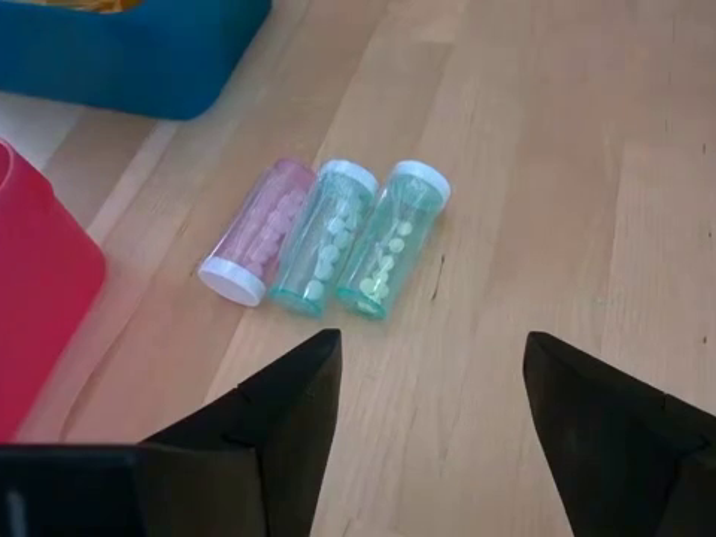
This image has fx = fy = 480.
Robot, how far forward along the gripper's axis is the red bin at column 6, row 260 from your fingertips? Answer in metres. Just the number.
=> 0.059
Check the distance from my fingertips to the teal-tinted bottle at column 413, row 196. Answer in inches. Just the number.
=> 4.0
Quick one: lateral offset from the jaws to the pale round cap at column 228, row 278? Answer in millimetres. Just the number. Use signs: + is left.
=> 73
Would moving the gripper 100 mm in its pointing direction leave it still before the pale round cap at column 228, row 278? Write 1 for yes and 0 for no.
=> 0
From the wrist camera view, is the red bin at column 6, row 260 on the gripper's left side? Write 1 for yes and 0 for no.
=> 1
